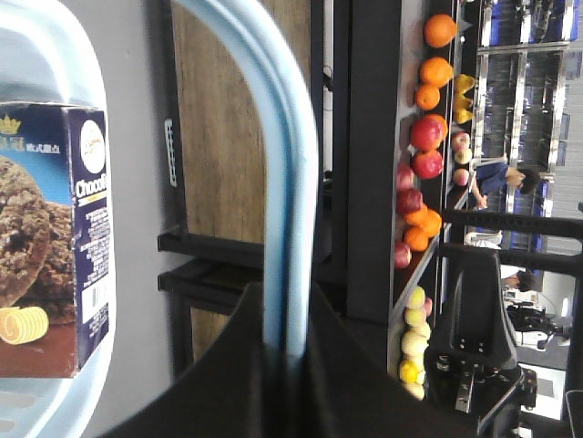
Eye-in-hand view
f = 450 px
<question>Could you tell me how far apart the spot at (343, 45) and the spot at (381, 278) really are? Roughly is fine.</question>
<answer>Approx. 509 mm</answer>
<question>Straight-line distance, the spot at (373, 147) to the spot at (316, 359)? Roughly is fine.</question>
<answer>Approx. 888 mm</answer>
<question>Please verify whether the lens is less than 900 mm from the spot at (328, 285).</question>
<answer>No</answer>
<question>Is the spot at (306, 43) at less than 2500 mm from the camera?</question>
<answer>Yes</answer>
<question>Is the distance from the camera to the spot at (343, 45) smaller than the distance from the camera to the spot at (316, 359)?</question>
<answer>No</answer>
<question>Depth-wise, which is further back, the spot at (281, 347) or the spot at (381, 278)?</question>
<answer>The spot at (381, 278)</answer>
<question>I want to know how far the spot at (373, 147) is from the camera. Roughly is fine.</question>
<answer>Approx. 937 mm</answer>
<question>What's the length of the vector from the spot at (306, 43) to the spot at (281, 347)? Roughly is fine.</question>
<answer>Approx. 1023 mm</answer>
